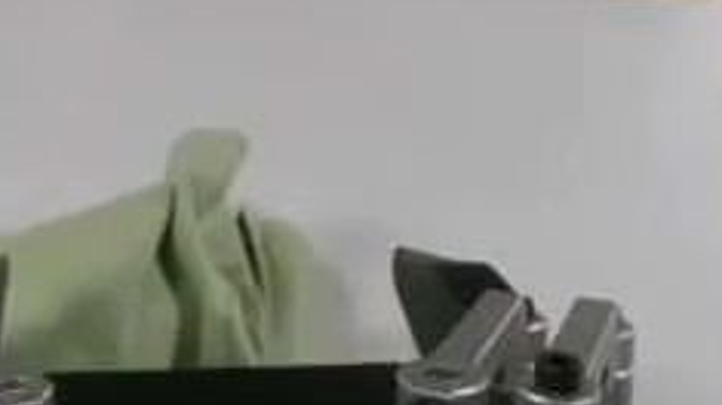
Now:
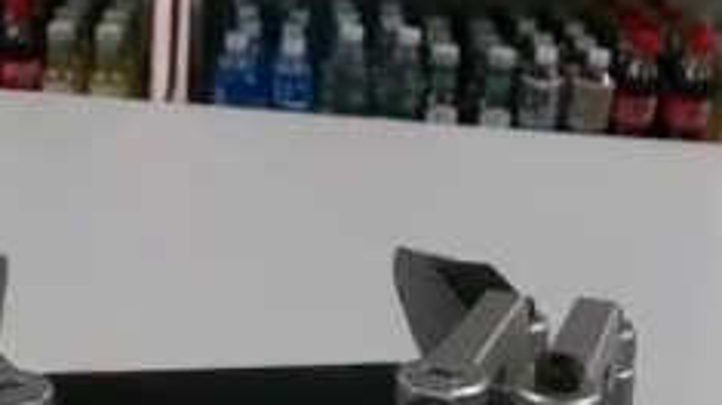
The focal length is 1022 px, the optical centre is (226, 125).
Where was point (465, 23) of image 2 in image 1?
out of view
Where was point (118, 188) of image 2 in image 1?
[35, 62]
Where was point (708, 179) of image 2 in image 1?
[634, 31]
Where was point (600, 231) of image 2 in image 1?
[527, 85]
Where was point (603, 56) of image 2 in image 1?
out of view
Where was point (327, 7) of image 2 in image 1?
out of view
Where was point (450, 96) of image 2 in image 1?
out of view
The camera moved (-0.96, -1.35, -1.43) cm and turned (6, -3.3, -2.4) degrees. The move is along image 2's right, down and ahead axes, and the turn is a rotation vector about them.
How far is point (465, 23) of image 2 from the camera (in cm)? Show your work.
Match in image 1: out of view, so can't triangulate
Estimated depth ~ 158.7 cm
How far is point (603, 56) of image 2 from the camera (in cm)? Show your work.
Match in image 1: out of view, so can't triangulate
Estimated depth ~ 144.8 cm
